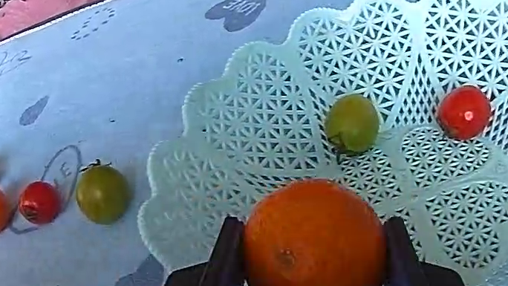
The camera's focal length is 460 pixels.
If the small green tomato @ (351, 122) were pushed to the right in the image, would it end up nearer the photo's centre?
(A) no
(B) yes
A

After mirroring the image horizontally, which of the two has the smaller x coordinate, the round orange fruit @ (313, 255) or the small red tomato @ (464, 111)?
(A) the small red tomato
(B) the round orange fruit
A

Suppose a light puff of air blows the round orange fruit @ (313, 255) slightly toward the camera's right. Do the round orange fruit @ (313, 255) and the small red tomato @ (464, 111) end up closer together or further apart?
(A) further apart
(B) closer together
B

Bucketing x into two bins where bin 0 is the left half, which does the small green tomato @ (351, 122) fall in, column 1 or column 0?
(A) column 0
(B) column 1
B

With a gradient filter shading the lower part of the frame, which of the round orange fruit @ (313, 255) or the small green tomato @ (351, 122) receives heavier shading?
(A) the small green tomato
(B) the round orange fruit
B

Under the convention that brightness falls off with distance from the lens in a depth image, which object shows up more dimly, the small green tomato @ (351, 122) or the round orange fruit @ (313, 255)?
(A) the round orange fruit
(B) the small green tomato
B

